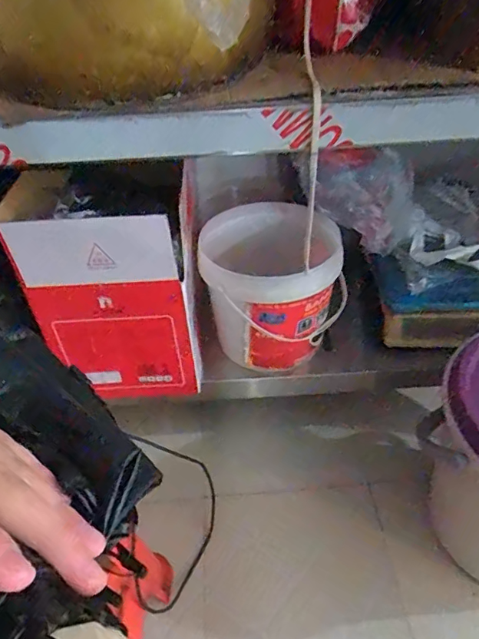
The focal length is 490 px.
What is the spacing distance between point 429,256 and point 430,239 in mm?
78

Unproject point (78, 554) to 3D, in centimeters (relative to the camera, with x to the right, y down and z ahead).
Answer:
(-6.0, 8.7, 18.0)

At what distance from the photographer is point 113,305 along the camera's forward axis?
667mm

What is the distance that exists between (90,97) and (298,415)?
23.50 inches

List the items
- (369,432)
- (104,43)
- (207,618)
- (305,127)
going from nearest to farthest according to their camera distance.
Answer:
(104,43) → (305,127) → (207,618) → (369,432)

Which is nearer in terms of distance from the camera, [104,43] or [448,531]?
[104,43]

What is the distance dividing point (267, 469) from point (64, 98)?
2.188ft

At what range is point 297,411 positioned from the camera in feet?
2.84

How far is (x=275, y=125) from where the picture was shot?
1.804 ft

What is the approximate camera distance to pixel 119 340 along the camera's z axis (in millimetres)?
707

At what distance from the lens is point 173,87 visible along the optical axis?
0.52m

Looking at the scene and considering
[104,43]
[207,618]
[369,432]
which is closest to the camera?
[104,43]

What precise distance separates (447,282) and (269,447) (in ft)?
1.38

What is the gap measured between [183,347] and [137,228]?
223 millimetres

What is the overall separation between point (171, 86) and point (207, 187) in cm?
62.3

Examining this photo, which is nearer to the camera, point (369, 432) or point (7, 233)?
point (7, 233)

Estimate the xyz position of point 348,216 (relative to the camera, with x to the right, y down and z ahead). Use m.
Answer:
(0.182, -0.170, 0.813)

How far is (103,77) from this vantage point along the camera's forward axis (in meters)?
0.51

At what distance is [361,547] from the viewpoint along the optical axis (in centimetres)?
81.3

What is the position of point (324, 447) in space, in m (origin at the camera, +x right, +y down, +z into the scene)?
(0.151, 0.228, 0.862)

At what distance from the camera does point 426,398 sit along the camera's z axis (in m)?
0.79

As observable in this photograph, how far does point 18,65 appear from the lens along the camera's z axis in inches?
20.08
